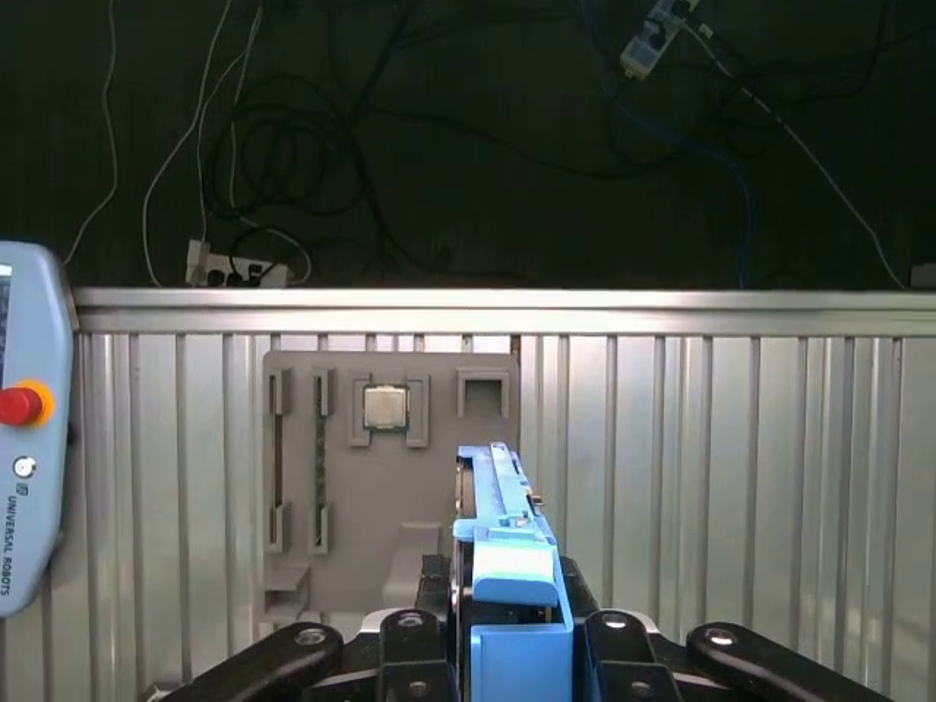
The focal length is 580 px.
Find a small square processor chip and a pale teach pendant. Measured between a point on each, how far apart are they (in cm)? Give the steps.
Small square processor chip: pixel (383, 407), depth ≈ 46.0 cm
Pale teach pendant: pixel (31, 440), depth ≈ 44.6 cm
Offset in the image plane ≈ 27.5 cm
Depth offset = 46.0 − 44.6 = 1.4 cm
Total distance = √(offset in the image plane² + depth offset²) = √(27.5² + 1.4²) = 27.5 cm
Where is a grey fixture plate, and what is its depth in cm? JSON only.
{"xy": [294, 481], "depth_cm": 47.3}
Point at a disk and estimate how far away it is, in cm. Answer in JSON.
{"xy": [503, 547], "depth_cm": 12.9}
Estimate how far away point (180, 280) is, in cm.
131.6
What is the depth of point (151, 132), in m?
1.31
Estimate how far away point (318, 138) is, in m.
1.30
